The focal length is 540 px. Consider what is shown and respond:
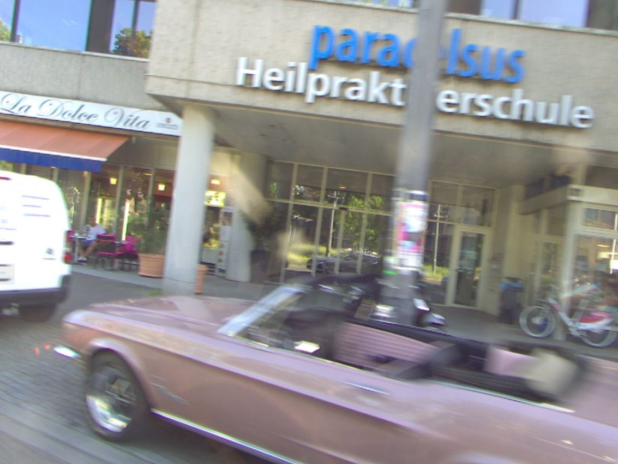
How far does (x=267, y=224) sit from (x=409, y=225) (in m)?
8.40

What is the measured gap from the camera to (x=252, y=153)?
15.1 metres

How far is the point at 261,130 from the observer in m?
11.8

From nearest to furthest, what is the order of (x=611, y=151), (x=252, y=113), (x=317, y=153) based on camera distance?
1. (x=611, y=151)
2. (x=252, y=113)
3. (x=317, y=153)

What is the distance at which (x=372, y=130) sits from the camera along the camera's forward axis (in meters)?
10.2

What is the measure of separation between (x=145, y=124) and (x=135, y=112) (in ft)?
1.25

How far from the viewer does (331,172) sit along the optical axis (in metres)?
15.9

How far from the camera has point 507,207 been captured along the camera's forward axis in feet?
47.1

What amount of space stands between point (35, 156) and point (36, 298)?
8.82 meters

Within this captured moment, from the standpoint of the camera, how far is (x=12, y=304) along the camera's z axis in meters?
6.25

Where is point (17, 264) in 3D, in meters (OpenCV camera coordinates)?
(-3.30, 0.37, 6.45)

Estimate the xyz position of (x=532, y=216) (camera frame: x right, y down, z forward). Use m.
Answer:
(5.99, -0.40, 14.00)

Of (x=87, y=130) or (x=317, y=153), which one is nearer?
(x=317, y=153)

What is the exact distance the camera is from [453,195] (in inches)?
719

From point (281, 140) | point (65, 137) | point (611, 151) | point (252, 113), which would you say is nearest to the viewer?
point (611, 151)

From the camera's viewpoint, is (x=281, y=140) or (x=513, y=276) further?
(x=513, y=276)

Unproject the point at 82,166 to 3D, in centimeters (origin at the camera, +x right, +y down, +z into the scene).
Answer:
(-561, -157, 1410)

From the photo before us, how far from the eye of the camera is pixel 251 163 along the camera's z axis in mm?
15064

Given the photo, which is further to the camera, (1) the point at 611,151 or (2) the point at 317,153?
(2) the point at 317,153

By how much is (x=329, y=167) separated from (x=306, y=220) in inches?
422

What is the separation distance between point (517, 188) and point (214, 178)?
29.5ft

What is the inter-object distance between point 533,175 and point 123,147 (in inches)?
452

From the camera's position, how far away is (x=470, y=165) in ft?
40.1
